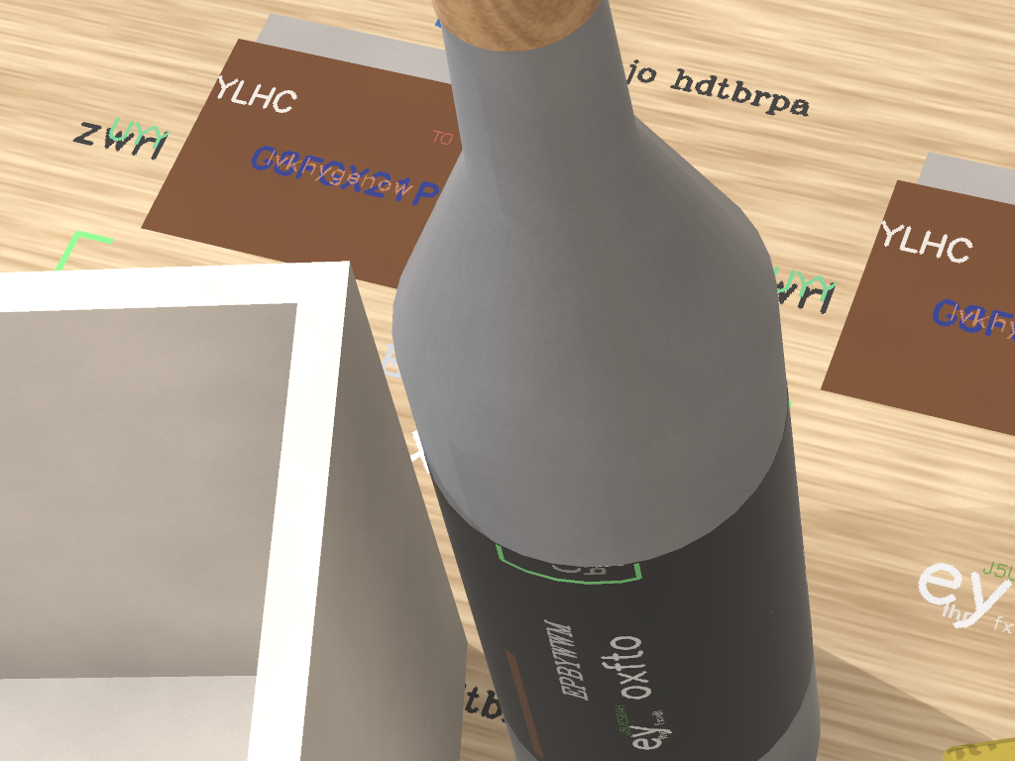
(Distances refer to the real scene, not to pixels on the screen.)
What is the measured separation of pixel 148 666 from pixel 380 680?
0.135m

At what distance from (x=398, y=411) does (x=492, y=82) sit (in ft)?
0.994

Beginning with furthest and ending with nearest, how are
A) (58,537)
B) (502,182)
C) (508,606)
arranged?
(58,537) → (508,606) → (502,182)

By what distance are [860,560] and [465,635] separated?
10.2 centimetres

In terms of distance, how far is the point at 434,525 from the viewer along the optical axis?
0.775m

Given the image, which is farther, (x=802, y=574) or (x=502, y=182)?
(x=802, y=574)

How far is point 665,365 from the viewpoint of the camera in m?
0.550

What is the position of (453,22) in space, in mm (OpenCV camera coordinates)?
(-9, -59, 490)

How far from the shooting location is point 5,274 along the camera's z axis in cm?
62.3

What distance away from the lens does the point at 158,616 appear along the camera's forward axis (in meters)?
0.730

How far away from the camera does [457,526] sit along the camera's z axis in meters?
0.608

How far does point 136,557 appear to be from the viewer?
2.311 feet

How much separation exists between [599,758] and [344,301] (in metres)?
0.129

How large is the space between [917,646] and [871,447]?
59 mm

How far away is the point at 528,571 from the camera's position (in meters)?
0.598

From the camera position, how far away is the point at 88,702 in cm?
75.6

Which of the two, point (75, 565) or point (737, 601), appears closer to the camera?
point (737, 601)

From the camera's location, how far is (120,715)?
2.470ft

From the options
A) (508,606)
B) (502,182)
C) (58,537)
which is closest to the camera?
(502,182)

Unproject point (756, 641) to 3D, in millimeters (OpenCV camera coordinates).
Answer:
(54, 56, 639)

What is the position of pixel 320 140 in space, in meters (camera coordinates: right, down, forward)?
(-0.054, -0.069, 0.849)

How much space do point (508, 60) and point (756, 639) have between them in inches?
7.45
